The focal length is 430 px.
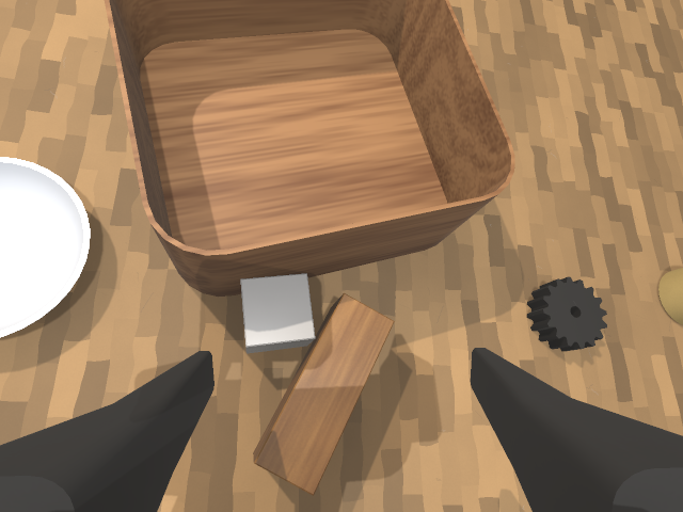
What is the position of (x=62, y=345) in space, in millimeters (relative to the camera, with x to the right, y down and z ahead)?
(-136, 43, 209)

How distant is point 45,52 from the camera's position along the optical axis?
10.03 inches

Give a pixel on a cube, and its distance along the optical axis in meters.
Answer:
(276, 313), 0.203 meters

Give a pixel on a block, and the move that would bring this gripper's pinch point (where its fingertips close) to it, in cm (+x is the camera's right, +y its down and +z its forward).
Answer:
(322, 394), offset (-0.9, 2.3, 4.5)

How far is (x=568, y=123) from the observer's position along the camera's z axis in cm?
32.2

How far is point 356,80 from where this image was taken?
29.1cm

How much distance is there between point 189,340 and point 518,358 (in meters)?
0.187

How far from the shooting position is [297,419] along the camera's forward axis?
0.607 feet

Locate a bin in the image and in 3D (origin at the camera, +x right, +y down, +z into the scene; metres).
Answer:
(303, 131), at (-0.024, -0.078, 0.270)

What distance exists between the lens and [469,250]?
27.1 cm

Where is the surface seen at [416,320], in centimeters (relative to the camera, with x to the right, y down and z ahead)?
(4.4, 3.7, 25.0)

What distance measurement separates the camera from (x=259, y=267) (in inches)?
7.70

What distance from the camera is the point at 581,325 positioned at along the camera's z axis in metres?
0.252

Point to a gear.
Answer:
[567,315]

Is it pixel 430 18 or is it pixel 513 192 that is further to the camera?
pixel 513 192

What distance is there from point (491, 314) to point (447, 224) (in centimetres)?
7.4

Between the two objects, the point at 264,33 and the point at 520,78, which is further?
the point at 520,78

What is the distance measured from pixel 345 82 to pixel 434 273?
0.141m

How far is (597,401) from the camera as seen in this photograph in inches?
10.10

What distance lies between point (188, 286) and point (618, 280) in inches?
10.73

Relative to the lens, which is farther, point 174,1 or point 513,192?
point 513,192
